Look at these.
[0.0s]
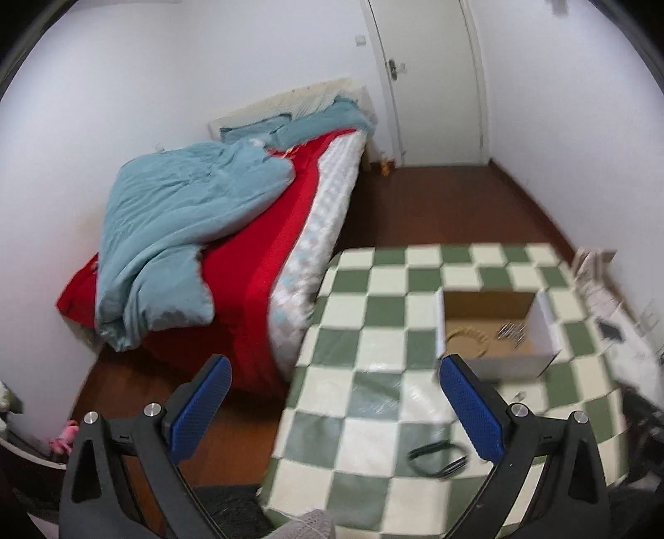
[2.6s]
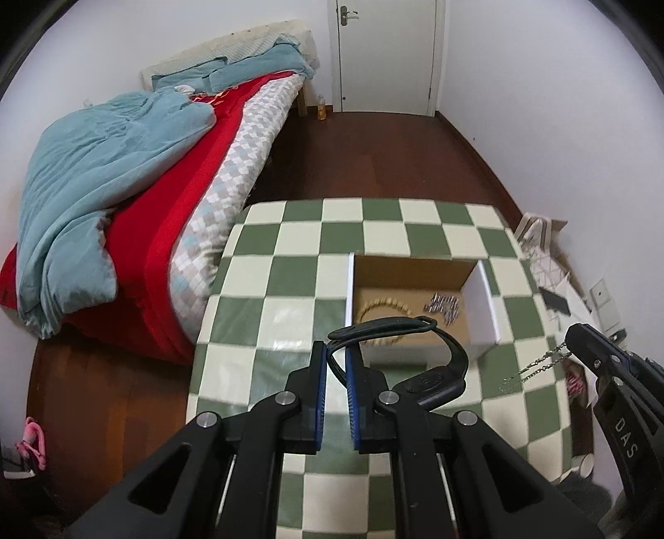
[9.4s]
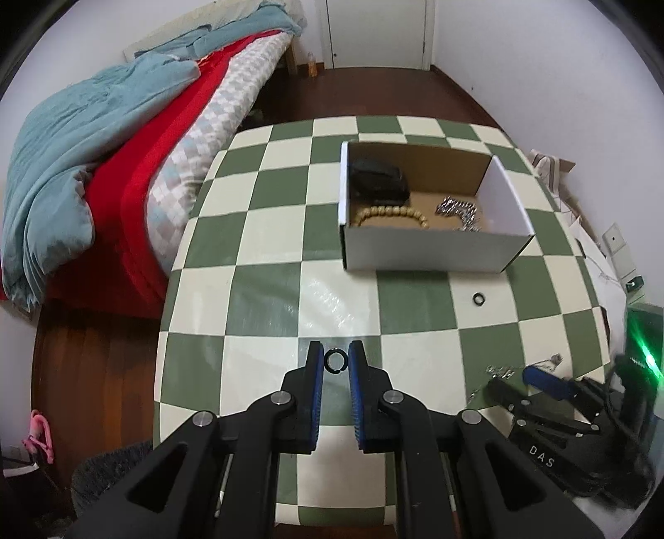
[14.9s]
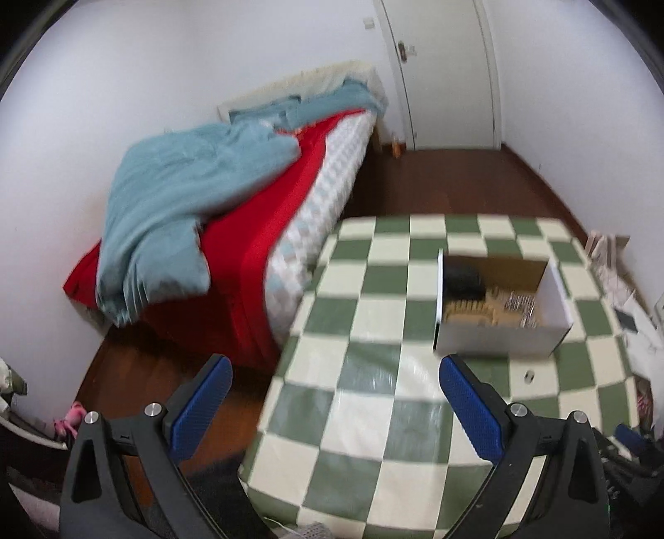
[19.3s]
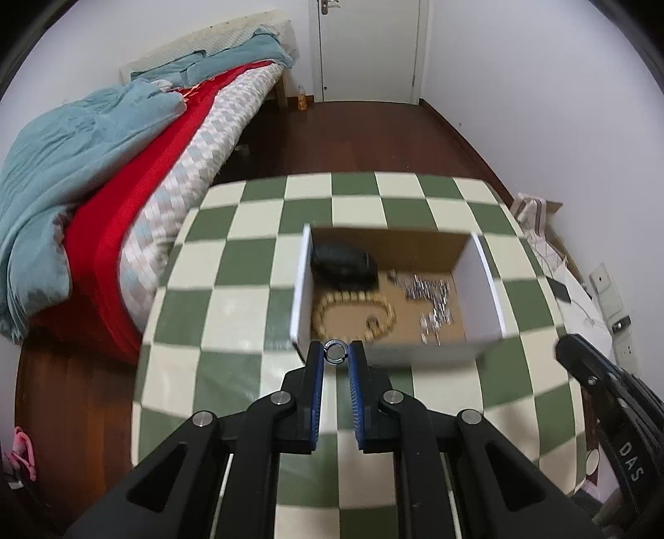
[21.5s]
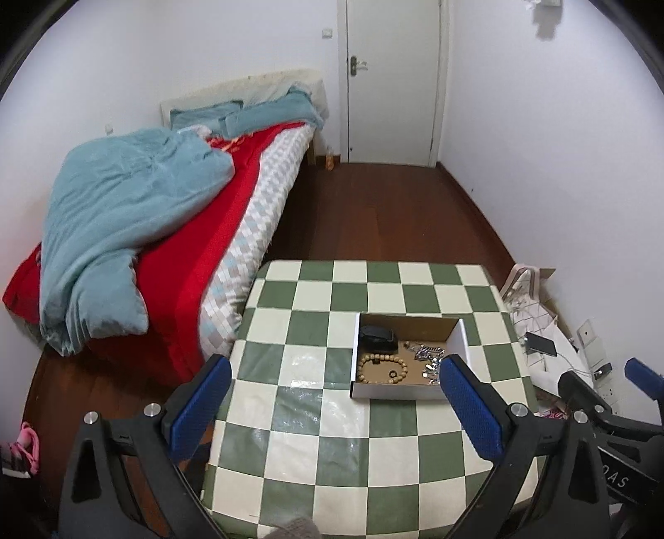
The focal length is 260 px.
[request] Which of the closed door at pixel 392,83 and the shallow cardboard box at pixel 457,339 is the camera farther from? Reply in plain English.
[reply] The closed door.
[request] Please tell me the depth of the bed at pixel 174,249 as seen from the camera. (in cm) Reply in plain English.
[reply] Its depth is about 55.8 cm.
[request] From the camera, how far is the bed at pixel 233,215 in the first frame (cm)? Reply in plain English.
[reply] Depth: 66.5 cm.
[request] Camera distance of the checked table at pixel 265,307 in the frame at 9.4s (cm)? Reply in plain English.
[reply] Around 24.3 cm.
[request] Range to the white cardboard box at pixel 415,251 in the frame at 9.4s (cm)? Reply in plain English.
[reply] That's 21.5 cm.
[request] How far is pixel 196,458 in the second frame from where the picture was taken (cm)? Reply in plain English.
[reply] 5.0 cm, roughly.
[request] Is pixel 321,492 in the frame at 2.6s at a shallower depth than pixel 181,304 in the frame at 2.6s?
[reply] yes
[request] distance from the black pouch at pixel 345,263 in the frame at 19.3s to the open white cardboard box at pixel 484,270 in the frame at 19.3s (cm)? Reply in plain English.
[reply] My estimate is 13.8 cm.
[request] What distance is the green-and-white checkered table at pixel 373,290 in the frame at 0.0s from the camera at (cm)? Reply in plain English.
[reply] About 49.1 cm from the camera.
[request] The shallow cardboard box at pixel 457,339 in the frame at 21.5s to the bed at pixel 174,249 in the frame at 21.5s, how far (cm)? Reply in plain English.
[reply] 66.5 cm or so.
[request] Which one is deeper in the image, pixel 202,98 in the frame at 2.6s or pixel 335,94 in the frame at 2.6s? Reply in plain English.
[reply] Pixel 335,94 in the frame at 2.6s is deeper.
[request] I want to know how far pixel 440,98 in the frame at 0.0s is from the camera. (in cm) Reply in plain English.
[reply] It's 162.3 cm away.
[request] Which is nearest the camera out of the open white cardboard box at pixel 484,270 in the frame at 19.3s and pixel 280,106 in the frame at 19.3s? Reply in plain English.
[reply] The open white cardboard box at pixel 484,270 in the frame at 19.3s, by the look of it.
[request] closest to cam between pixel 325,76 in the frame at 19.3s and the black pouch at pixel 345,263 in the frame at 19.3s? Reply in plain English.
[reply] Should be the black pouch at pixel 345,263 in the frame at 19.3s.
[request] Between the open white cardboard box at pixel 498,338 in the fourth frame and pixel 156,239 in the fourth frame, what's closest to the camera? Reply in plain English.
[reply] I'd say the open white cardboard box at pixel 498,338 in the fourth frame.
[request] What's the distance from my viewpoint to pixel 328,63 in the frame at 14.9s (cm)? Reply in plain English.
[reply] The depth is 157.6 cm.
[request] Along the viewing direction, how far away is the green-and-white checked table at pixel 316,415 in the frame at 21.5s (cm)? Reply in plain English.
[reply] Estimated at 35.4 cm.
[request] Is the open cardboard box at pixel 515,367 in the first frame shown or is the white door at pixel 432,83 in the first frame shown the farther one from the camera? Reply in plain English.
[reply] The white door is more distant.
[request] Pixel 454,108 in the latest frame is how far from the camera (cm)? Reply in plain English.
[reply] The depth is 158.6 cm.
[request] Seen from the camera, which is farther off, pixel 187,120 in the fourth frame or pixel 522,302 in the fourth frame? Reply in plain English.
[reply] Pixel 187,120 in the fourth frame is further away.
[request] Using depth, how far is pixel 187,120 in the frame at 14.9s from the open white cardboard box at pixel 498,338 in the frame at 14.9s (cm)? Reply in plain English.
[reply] Roughly 267.8 cm.
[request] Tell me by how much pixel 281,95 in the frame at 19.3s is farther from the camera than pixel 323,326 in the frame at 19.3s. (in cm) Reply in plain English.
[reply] It's 141.0 cm farther away.
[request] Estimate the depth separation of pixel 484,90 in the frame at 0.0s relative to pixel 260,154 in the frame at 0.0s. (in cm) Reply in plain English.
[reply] Pixel 484,90 in the frame at 0.0s sits 56.4 cm further back.
